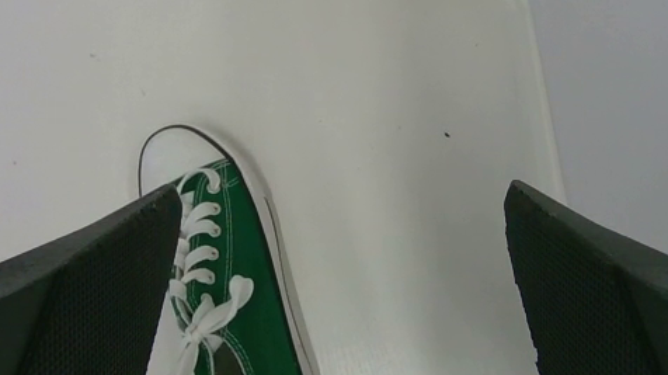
Looking at this photo, what's the depth of the shoe? (Unit: mm) Just the number. 347
The shoe is to the right of the end effector, true? Yes or no? No
